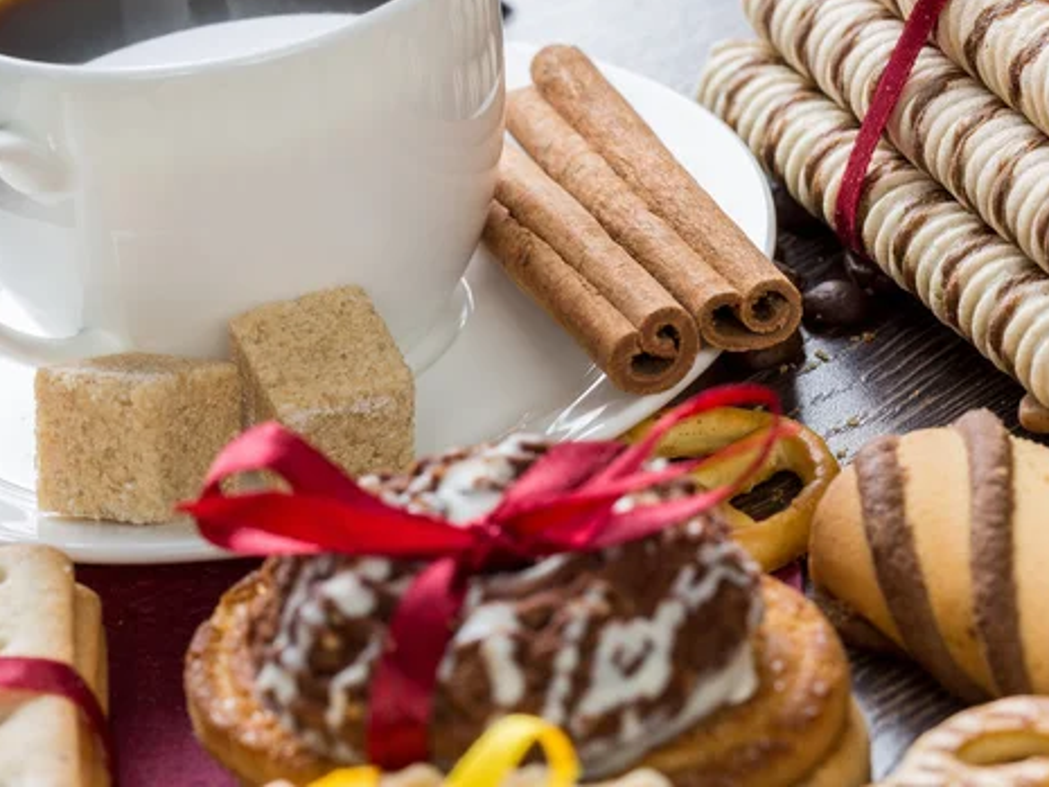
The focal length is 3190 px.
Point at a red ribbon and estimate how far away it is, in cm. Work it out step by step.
Location: (452, 549)
Edges: (208, 540), (768, 454)
Apparent size = sqrt((768 - 208)^2 + (540 - 454)^2) = 567 px
True size ≈ 5.8 cm
Depth = focal length * true size / apparent size = 3190 * 5.8 / 567 = 32.6 cm
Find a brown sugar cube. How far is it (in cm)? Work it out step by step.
Location: (131, 434)
Edges: (39, 467), (237, 393)
Apparent size = sqrt((237 - 39)^2 + (467 - 393)^2) = 211 px
True size ≈ 2.5 cm
Depth = focal length * true size / apparent size = 3190 * 2.5 / 211 = 37.8 cm
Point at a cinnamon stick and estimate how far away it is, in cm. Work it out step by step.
Location: (668, 204)
Edges: (540, 52), (779, 341)
Apparent size = sqrt((779 - 540)^2 + (341 - 52)^2) = 375 px
True size ≈ 4.9 cm
Depth = focal length * true size / apparent size = 3190 * 4.9 / 375 = 41.7 cm
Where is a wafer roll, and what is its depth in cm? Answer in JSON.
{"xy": [930, 242], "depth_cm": 40.3}
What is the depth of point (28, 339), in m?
0.392
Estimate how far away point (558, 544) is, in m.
0.326
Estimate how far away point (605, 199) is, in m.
0.417
